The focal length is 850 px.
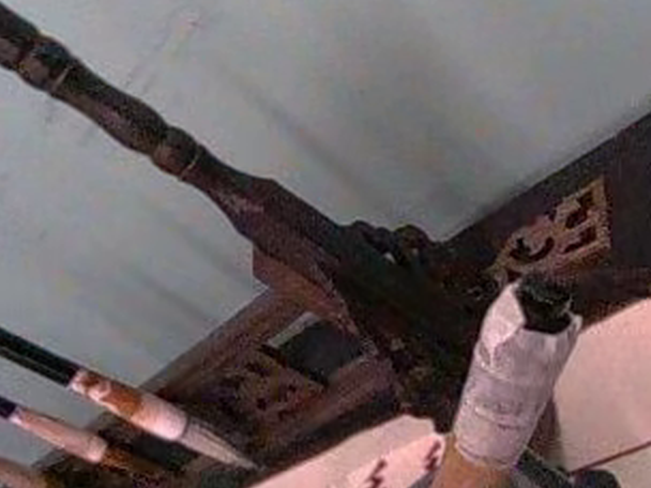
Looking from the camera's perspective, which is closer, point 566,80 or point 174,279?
point 566,80

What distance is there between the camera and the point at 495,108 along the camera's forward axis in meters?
0.357

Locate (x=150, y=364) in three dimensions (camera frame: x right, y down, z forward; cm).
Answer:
(-10.9, 7.6, 53.5)

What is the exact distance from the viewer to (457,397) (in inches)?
10.48

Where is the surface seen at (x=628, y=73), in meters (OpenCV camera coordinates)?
(0.124, -0.069, 0.336)

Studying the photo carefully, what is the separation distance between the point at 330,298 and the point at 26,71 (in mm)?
108

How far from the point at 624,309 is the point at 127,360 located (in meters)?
0.337

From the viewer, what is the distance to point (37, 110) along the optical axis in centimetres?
38.4

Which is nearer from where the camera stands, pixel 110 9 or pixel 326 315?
pixel 326 315

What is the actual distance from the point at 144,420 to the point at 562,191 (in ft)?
0.644

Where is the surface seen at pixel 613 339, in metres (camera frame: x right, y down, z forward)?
(0.101, 0.033, 0.292)

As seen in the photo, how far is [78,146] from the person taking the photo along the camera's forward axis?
399 mm

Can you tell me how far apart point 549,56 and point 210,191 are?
0.166 meters

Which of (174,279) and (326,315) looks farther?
(174,279)

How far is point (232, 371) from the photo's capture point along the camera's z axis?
0.308 meters

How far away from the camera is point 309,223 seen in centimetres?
25.4

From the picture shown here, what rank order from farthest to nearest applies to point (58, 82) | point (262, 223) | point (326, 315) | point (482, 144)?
point (482, 144) → point (326, 315) → point (262, 223) → point (58, 82)

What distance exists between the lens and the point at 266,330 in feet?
0.921

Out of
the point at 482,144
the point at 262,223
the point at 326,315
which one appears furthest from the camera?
the point at 482,144

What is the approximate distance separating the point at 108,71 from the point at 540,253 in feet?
0.652

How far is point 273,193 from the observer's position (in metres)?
0.249

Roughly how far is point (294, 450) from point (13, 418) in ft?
0.473

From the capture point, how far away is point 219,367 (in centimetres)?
30.0
